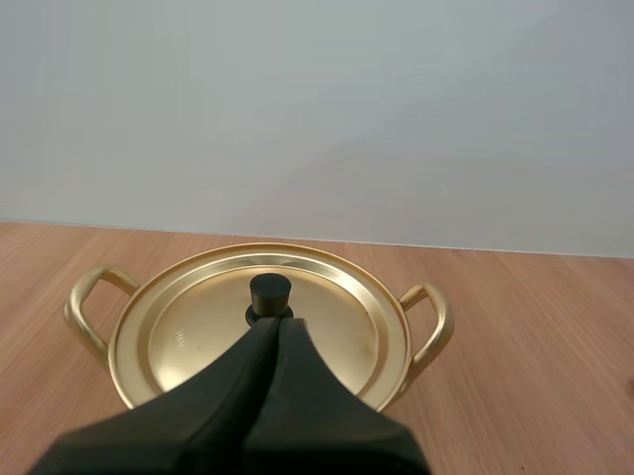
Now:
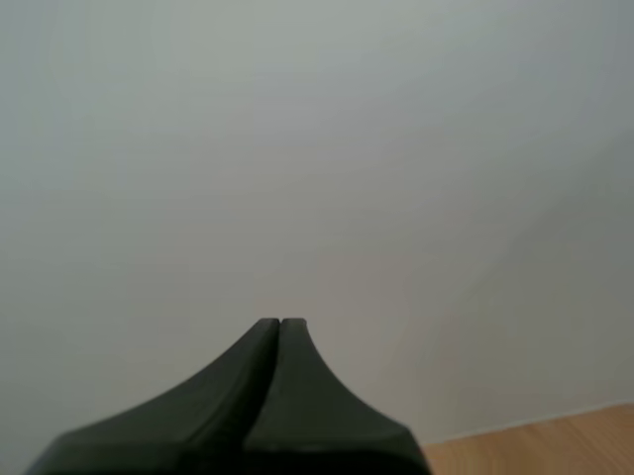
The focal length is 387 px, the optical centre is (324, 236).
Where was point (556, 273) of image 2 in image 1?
[556, 78]
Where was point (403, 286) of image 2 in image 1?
[388, 29]
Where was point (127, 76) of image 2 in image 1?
out of view
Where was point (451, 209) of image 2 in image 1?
out of view
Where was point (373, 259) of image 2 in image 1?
out of view
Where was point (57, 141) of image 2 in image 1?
out of view
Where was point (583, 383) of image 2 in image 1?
[524, 220]
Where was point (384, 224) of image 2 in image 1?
out of view
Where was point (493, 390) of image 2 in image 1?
[437, 200]
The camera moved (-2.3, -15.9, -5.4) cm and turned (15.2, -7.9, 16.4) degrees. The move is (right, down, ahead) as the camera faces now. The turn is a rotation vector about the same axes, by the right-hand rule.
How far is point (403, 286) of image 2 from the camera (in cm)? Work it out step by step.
In image 1: (388, 29)
Lens distortion: small
With the camera's turn undone = (388, 29) rotated by (-15.2, 7.9, -16.4) degrees = (391, 127)
Shift in y = 127 - 286 = -159 px
Pixels from centre = 127 - 236 = -109 px
Depth = (focal length × move down - pixels from centre × move ahead) / shift = (387 × (-15.9) - (-109) × (-5.4)) / (-159) = (-6153.3 - 588.6) / (-159) = -6741.9 / (-159) = 42.4 cm
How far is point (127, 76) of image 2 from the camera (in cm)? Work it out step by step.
In image 1: out of view, so can't triangulate
Depth by eye ≈ 34.8 cm
